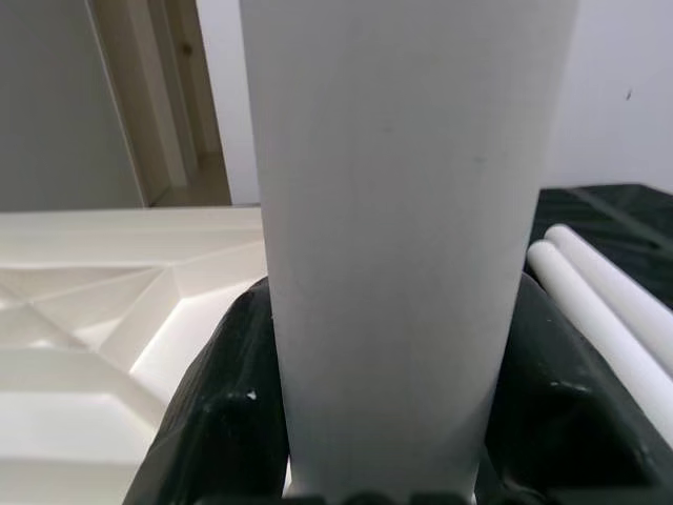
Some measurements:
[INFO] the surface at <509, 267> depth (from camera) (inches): 2.1
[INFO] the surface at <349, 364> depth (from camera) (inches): 2.2
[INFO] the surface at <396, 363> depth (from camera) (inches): 2.1
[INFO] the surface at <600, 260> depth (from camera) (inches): 13.8
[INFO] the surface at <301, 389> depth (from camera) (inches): 2.4
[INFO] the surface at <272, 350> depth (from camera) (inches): 2.5
